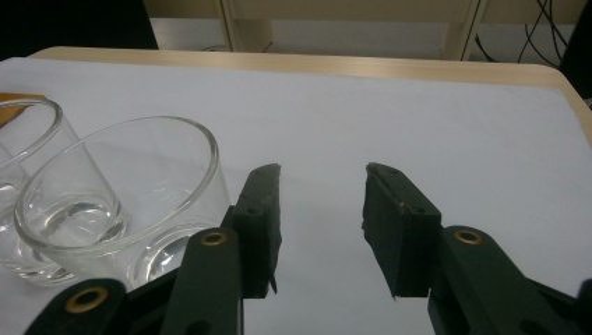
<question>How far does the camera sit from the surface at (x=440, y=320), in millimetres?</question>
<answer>67 mm.</answer>
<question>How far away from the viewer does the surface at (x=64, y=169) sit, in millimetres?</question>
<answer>128 mm.</answer>
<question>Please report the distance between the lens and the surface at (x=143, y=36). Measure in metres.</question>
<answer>1.381 m.</answer>
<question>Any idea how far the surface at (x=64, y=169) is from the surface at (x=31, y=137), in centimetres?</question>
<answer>7.4 cm.</answer>
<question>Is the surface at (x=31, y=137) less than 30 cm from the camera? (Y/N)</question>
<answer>Y.</answer>
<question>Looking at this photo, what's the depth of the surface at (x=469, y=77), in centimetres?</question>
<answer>35.5 cm.</answer>
